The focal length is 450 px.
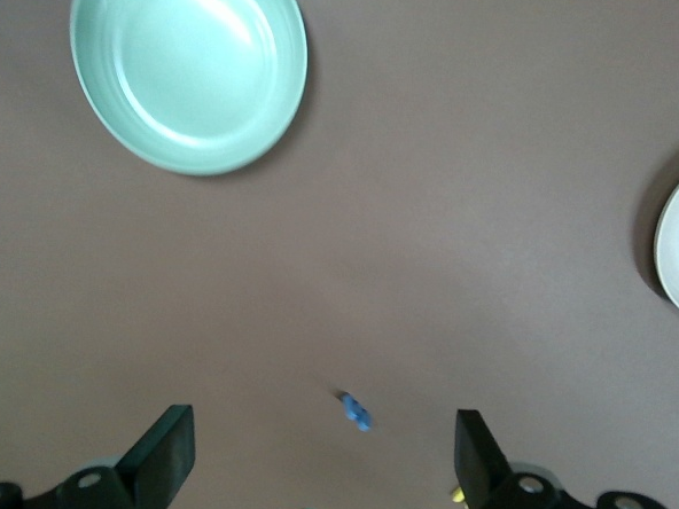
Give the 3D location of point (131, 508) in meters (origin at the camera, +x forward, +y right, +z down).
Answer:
(0.090, -0.042, 0.051)

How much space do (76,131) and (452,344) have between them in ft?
1.422

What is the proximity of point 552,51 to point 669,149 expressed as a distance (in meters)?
0.155

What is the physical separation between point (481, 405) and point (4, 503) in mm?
486

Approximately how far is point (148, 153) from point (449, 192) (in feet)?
0.932

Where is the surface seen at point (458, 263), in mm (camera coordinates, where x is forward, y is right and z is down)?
(457, 123, 9)

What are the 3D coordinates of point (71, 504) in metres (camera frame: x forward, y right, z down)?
(0.096, -0.058, 0.054)

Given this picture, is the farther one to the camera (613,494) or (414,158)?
(414,158)

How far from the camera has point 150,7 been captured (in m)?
0.390

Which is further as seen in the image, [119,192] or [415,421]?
[415,421]

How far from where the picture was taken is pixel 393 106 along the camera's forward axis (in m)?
0.416

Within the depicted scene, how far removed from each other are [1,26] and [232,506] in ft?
1.826

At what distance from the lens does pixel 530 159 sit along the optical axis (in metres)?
0.428

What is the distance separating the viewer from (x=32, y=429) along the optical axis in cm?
51.7

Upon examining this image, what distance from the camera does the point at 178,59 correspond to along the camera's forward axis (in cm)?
40.2

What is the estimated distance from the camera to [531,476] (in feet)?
0.342

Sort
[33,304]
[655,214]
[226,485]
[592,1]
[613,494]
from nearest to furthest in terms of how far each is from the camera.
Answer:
[613,494]
[592,1]
[655,214]
[33,304]
[226,485]

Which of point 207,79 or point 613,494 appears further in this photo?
point 207,79

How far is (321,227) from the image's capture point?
1.470ft

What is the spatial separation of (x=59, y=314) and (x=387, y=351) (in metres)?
0.353

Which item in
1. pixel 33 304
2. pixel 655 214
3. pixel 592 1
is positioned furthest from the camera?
pixel 33 304

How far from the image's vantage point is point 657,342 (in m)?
0.480

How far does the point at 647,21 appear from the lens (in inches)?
15.49
